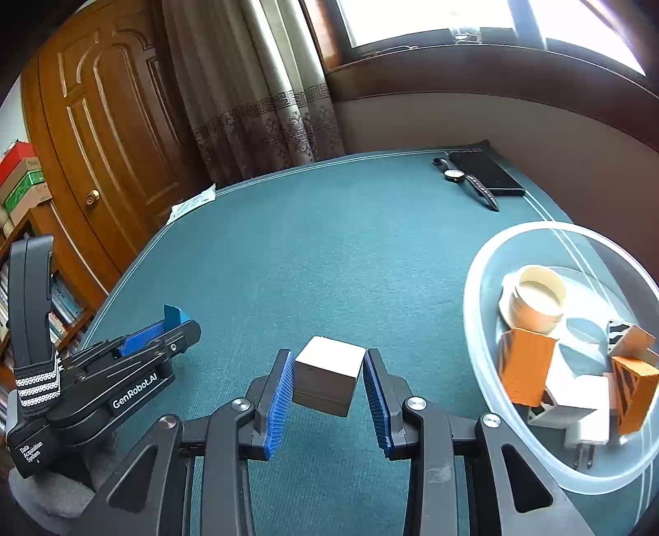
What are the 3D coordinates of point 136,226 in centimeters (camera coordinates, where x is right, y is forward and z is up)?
(-88.2, 86.8, 28.7)

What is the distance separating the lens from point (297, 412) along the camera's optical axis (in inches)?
6.06

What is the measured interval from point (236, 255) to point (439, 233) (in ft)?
0.818

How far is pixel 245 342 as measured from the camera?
209 mm

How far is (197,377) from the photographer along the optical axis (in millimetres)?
193

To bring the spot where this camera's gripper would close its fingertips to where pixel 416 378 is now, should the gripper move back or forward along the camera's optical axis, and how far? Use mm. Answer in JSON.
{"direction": "forward", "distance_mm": 21}

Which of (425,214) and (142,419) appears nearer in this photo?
(142,419)

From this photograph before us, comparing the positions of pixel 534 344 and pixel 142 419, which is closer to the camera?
pixel 534 344

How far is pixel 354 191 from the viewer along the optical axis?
0.355 m

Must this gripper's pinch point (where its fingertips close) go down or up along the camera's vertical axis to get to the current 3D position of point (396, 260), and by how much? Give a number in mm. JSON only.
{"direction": "up", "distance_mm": 64}

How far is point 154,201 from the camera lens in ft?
2.905

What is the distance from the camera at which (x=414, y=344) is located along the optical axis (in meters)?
0.167

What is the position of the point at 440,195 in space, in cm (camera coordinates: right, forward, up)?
(14.3, 29.5, 12.4)

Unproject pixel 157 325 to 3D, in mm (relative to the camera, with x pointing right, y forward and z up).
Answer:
(-151, 181, -30)

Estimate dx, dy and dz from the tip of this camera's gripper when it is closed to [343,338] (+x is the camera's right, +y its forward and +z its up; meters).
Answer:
(0.008, 0.058, 0.001)

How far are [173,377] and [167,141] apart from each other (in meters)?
1.178

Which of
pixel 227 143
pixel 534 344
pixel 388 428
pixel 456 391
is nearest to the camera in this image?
pixel 388 428

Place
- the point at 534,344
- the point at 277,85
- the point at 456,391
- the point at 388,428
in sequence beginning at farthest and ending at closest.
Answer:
the point at 277,85, the point at 456,391, the point at 534,344, the point at 388,428

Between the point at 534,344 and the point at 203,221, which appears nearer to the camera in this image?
the point at 534,344

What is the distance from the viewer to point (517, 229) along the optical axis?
0.559 ft

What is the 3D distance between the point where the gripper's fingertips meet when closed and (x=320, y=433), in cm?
5.5

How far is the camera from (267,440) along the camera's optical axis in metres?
0.063

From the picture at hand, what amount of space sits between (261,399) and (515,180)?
399 mm

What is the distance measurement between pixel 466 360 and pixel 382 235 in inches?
6.33

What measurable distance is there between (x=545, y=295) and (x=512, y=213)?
0.143 meters

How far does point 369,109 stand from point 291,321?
625mm

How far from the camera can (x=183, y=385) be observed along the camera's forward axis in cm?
18.9
